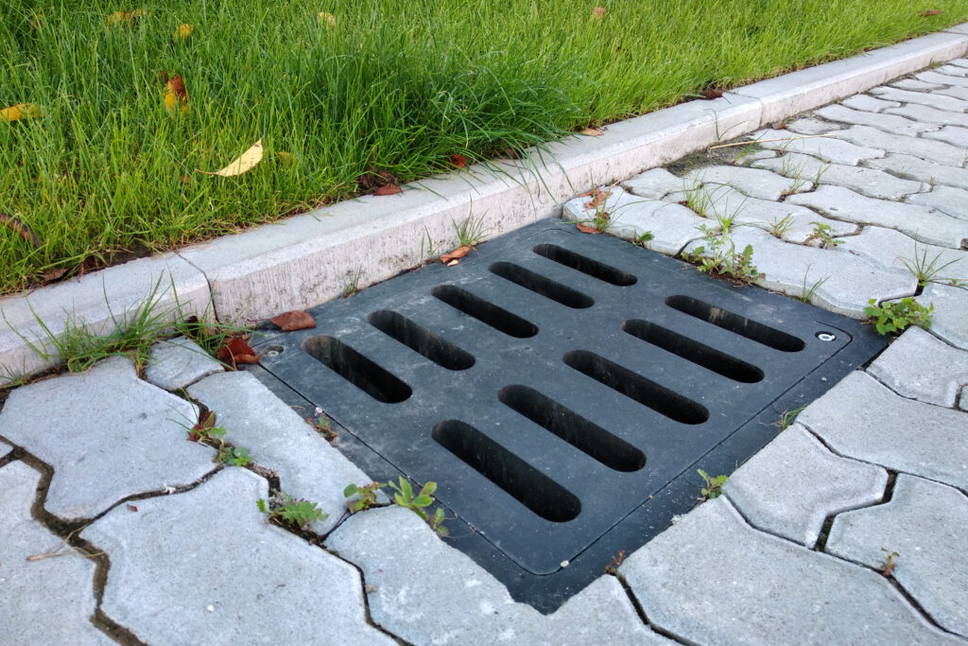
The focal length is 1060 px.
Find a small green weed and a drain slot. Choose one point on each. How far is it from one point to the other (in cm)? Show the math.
Small green weed: pixel (898, 315), depth ≈ 93.0 cm
Drain slot: pixel (509, 472), depth ≈ 78.9 cm
Gap across the image ≈ 36.4 cm
Depth gap = 93.0 - 78.9 = 14.1 cm
Distance = √(gap across the image² + depth gap²) = √(36.4² + 14.1²) = 39.0 cm
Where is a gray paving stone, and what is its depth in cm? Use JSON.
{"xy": [817, 268], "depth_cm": 101.7}
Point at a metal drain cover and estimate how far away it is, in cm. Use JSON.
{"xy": [561, 391], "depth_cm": 84.9}
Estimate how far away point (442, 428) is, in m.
0.82
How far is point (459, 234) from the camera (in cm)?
106.6
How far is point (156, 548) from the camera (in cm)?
68.3
